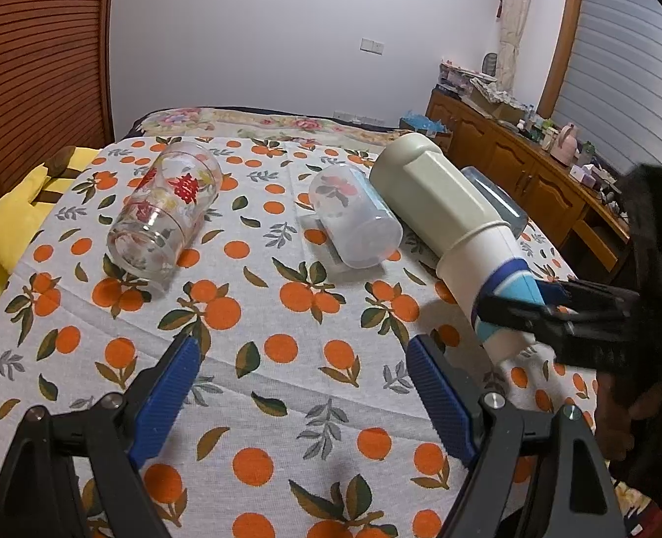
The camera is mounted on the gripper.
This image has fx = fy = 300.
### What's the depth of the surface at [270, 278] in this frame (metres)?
~0.22 m

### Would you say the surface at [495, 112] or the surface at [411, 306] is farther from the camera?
the surface at [495, 112]

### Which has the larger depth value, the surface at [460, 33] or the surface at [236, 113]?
the surface at [460, 33]

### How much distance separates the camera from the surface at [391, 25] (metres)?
~1.59 m

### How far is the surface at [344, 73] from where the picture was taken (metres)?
~1.82 m

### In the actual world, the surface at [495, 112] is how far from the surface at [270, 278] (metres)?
~1.91 m

